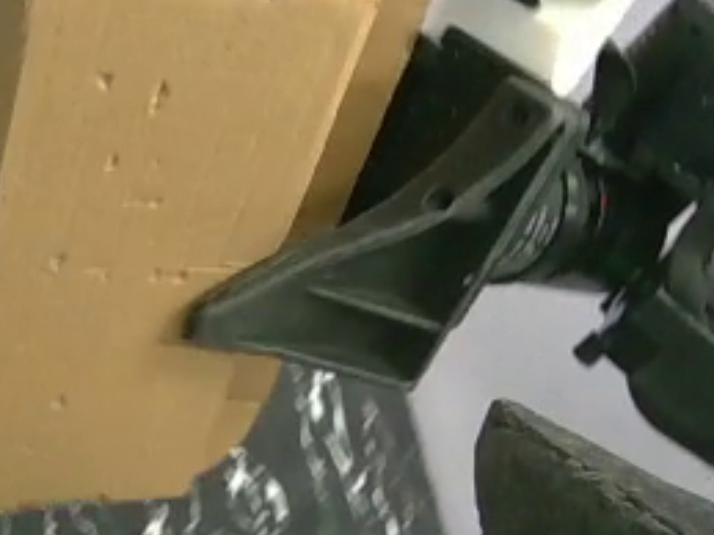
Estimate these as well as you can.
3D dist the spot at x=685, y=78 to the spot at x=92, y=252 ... 22 centimetres
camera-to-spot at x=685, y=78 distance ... 39 centimetres
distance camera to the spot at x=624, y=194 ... 41 centimetres
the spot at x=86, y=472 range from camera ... 33 centimetres
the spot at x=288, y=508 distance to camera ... 64 centimetres
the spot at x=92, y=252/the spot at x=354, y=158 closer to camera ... the spot at x=92, y=252
